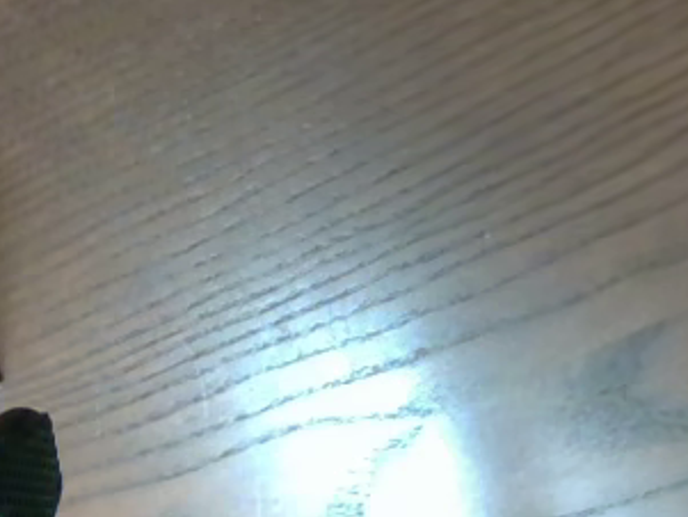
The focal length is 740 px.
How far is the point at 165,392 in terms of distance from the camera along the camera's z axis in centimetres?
22.8

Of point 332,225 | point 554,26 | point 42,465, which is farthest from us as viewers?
point 332,225

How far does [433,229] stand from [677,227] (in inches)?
2.71

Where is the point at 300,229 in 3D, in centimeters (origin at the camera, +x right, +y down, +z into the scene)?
(-1.2, -0.8, 20.9)

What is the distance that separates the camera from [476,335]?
21.6 cm

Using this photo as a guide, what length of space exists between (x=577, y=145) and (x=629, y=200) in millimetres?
22

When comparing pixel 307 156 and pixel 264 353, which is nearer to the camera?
pixel 307 156

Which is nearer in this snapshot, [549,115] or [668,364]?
[549,115]

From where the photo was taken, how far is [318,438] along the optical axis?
0.755ft

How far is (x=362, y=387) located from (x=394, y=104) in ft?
0.28

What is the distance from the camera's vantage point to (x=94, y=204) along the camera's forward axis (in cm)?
21.0

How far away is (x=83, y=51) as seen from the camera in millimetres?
196

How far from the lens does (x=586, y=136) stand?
0.20 metres

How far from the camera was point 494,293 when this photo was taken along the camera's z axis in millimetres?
211

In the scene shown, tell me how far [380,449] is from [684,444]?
9.3 centimetres

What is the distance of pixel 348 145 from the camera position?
200mm

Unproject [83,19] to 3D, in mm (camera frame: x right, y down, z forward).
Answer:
(-67, -62, 193)

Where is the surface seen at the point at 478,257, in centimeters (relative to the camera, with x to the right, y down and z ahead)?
(3.8, 0.0, 20.8)

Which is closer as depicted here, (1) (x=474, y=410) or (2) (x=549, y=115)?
(2) (x=549, y=115)

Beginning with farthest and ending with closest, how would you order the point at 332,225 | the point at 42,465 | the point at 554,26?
the point at 332,225 > the point at 554,26 > the point at 42,465

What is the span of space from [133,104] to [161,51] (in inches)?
0.64

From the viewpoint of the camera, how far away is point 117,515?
24.3 centimetres
